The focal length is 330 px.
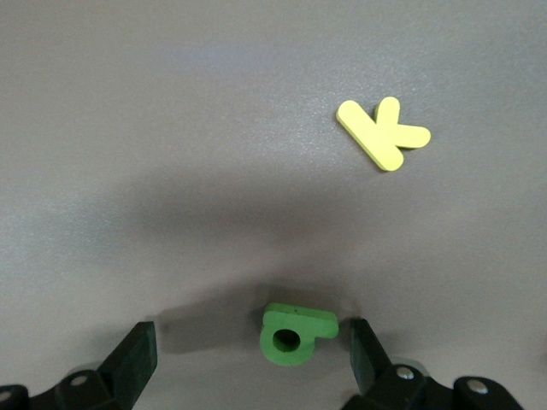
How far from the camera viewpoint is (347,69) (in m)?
0.13

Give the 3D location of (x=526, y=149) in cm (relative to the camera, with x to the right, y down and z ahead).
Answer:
(10.1, -2.3, 13.1)

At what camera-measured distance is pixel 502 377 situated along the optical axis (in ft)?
0.47

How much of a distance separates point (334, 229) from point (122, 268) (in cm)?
9.5

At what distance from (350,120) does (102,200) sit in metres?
0.11

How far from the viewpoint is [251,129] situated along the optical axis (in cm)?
13.7

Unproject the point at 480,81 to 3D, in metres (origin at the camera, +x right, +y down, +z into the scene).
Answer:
(0.081, -0.049, 0.129)

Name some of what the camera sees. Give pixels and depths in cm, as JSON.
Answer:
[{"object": "green letter", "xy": [294, 334], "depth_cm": 14.6}]

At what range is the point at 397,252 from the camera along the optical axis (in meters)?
0.14

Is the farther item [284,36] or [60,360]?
[60,360]

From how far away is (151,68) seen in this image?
0.446ft

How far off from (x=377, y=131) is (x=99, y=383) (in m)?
0.13

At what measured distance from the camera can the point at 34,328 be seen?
0.499ft

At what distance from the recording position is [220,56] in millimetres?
134

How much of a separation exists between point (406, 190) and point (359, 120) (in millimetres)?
36

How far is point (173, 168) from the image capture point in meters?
0.14
